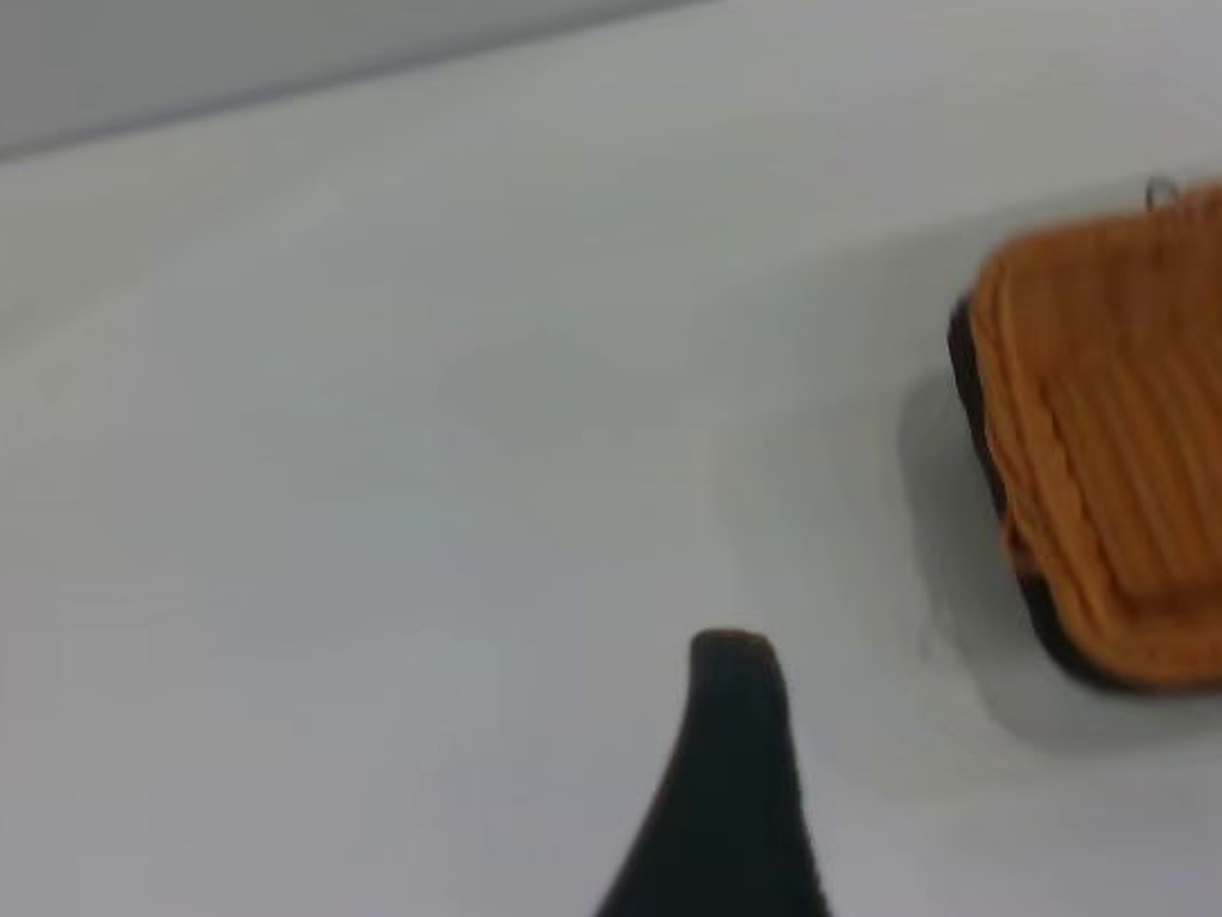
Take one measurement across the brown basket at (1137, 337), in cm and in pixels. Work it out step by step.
Physical size ≈ 20.5 cm
Opposite edges: (1137, 215), (1137, 685)
Size in pixels = 685 - 215 = 470 px
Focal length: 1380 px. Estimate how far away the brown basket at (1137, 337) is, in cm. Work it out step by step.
Distance = focal length · physical size / size in pixels = 1380 · 20.5 / 470 = 60.2 cm
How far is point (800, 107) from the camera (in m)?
0.794
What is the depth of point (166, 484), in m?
0.717
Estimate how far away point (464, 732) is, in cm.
64.0
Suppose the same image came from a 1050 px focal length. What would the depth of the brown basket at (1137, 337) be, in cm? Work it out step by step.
Distance = focal length · physical size / size in pixels = 1050 · 20.5 / 470 = 45.8 cm
